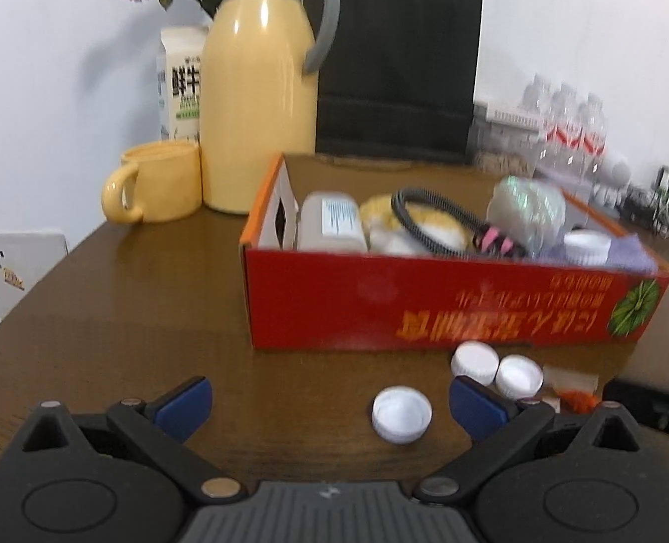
> For this image, determine the depth of pixel (x=253, y=74).
roughly 336 millimetres
> How much is the distance from the yellow mug at (x=159, y=189) to the red cardboard box at (x=433, y=303)?
roughly 314 millimetres
> Give me the range from the camera to pixel (x=158, y=143).
roughly 412 millimetres
> What's the depth of the white bottle at (x=331, y=221) in this frame?
roughly 231 millimetres
> Give me the depth of pixel (x=442, y=311).
roughly 208 millimetres
